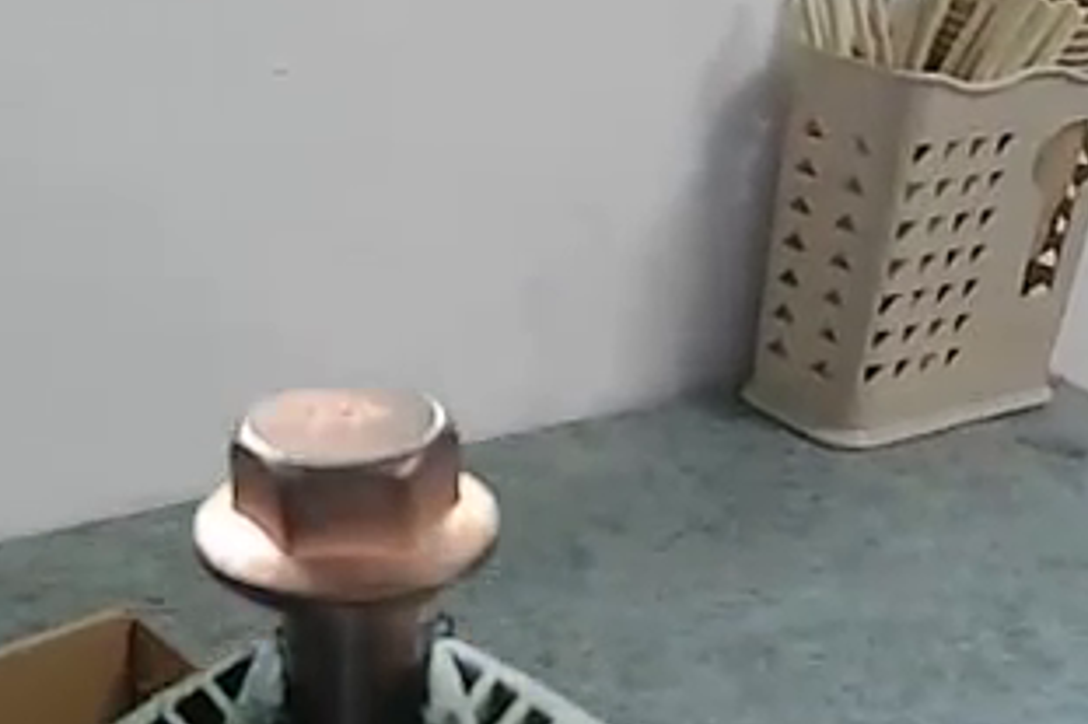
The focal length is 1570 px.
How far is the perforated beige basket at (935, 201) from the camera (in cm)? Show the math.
Actual size ≈ 15.2 cm
Edge pixels: (915, 433), (958, 86)
Size in pixels = √((958 − 915)² + (433 − 86)²) = 350 px
Depth = focal length × actual size / size in pixels = 1570 × 15.2 / 350 = 68.2 cm
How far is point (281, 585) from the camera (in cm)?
11.4
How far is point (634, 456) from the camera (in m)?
0.649
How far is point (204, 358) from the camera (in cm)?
56.3
